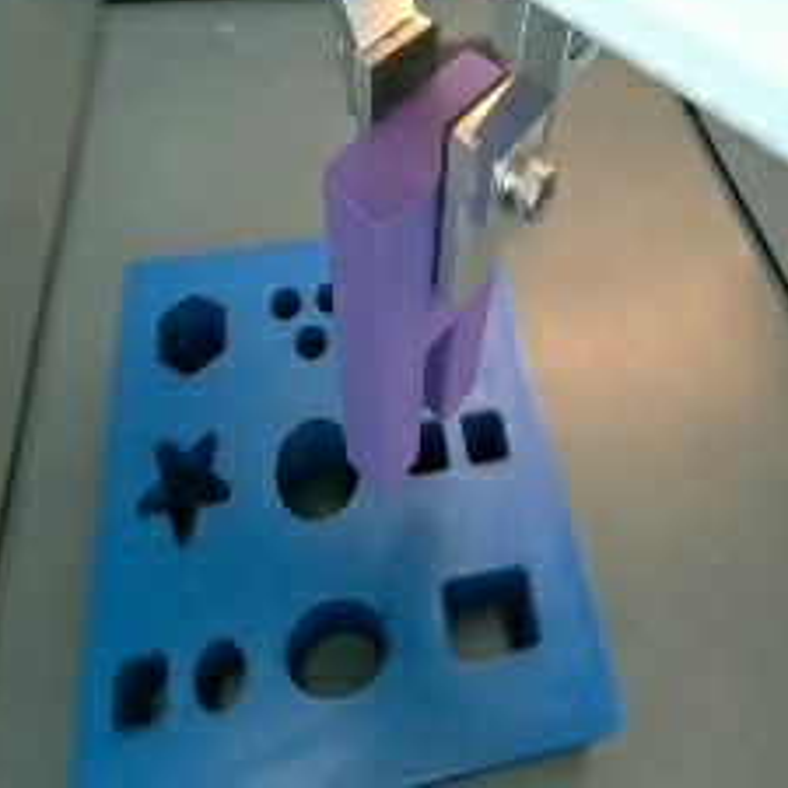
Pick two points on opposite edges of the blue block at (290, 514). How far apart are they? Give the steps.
Physical span: about 22.7 cm
Edge pixels: (99, 514), (565, 514)
Span in the image = 565 - 99 = 466 px
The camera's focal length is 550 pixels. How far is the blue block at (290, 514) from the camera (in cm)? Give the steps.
Distance = focal length * physical span / span in the image = 550 * 22.7 / 466 = 26.8 cm
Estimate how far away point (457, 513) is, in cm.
27.0
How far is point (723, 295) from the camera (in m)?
0.404
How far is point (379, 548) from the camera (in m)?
0.261
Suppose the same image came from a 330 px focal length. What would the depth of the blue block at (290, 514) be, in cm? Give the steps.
Distance = focal length * physical span / span in the image = 330 * 22.7 / 466 = 16.1 cm
